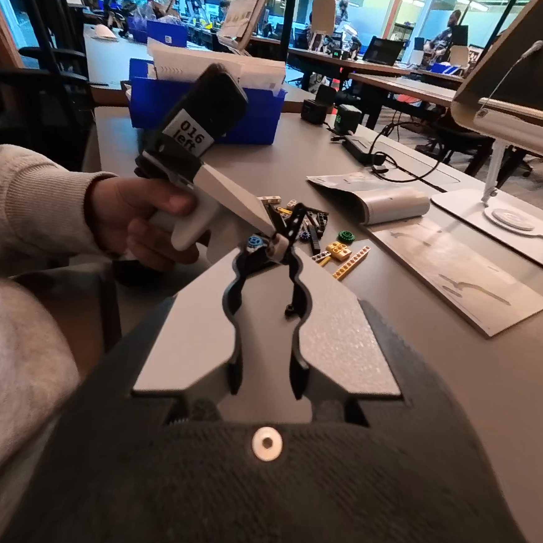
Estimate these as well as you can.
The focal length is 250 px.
1. Work out whether pixel (x=324, y=386) or pixel (x=418, y=83) is the more distant one.
Pixel (x=418, y=83).
2. Tell me how far into the scene pixel (x=483, y=371) sits, measured from the camera. In cm, please. A rough figure will do.
22 cm.
3. In the actual world, pixel (x=377, y=372) is how far from pixel (x=83, y=14) (cm)? A rough figure will do.
349 cm.
4. Estimate how far from the lens pixel (x=248, y=266) is. In cm, please. A rough figure will do.
17 cm.
5. Where along the depth axis is pixel (x=410, y=385), counting from the camera (cm)? A rough figure will do.
7 cm.
6. Which one is more in the foreground, pixel (x=83, y=14) or pixel (x=377, y=372)?
Pixel (x=377, y=372).
